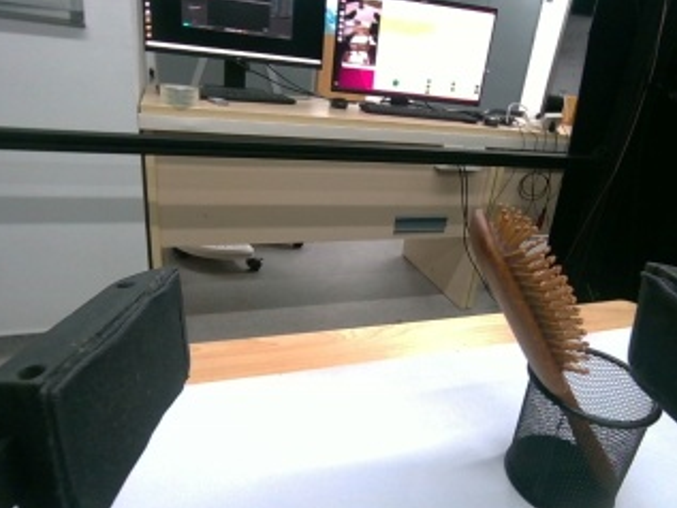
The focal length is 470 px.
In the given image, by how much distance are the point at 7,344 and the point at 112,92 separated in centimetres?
79.6

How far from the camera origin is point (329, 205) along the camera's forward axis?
1552 millimetres

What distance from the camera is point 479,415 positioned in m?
0.424

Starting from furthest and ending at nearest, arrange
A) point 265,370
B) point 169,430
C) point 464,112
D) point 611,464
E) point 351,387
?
point 464,112
point 265,370
point 351,387
point 169,430
point 611,464

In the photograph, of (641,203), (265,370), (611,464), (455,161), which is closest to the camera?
(611,464)

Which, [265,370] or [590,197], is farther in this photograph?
[590,197]

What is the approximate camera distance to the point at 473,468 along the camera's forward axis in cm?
36.6

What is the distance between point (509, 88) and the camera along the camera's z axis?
15.565 feet

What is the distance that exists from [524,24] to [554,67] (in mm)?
519

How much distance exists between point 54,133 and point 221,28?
84.9cm

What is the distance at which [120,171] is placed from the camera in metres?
1.280

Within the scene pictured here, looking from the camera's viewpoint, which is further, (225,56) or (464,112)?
(464,112)

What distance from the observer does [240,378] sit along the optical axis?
0.442m

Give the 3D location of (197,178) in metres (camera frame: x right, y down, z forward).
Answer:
(-0.414, -0.224, 1.386)

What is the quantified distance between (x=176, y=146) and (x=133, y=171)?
1.112 ft

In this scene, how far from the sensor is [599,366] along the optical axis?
1.156 ft

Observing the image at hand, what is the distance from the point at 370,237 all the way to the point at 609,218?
30.72 inches

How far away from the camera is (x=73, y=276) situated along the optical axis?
1.352 metres

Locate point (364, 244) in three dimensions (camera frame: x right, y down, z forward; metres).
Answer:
(0.136, -0.050, 2.411)

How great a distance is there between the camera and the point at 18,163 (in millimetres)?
1200

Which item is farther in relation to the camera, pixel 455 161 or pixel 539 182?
pixel 539 182

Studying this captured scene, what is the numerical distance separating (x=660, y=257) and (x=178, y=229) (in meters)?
1.550

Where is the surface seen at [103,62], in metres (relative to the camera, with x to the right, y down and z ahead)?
(-0.582, -0.475, 1.172)
